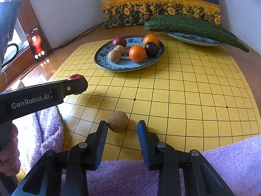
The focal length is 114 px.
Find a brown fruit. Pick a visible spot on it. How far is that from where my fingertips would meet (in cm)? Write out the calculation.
Where the fingertips would meet: pixel (124, 125), depth ≈ 12.9 cm
Brown fruit: pixel (117, 121), depth ≈ 11.7 cm
Forward = object depth − fingertip depth = 11.7 − 12.9 = -1.2 cm
Right of the fingertips ≈ -0.7 cm
Down from the fingertips ≈ -0.8 cm
Straight-line distance = √(forward² + right² + down²) = √((-1.2)² + (-0.7)² + (-0.8)²) = 1.6 cm
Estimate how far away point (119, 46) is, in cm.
21.8
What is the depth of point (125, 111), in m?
0.147
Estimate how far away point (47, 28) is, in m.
0.390
